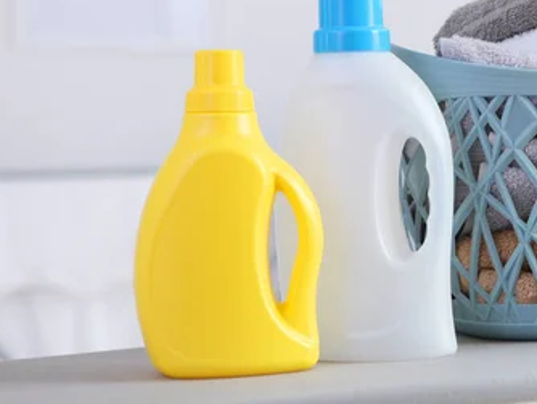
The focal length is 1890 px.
Operator: Depth estimate for the yellow detergent bottle located at <222, 242>, please. (in feet) No need to be exact.
Robot: 5 feet.
Operator: In this picture, how far from the camera is the white detergent bottle located at <367, 190>? (in feet) No need to be exact.
Robot: 5 feet.
Operator: How far from the camera would you say the spot at <222, 210> is? (in feet) No need to be exact.
Robot: 5 feet.
Operator: Need depth of the spot at <486, 226> from the camera. (in feet) No need to be exact.
Robot: 5 feet.
